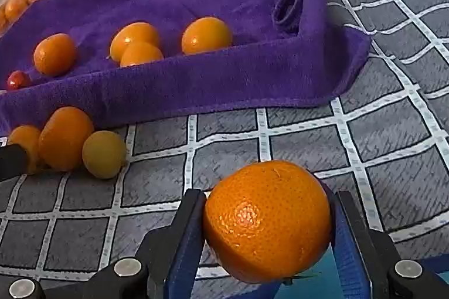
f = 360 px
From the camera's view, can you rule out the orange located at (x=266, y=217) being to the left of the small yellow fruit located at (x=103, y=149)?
yes
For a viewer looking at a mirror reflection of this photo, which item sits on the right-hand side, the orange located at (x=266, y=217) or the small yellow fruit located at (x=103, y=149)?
the small yellow fruit
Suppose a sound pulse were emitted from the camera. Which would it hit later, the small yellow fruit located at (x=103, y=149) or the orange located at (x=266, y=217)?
the small yellow fruit
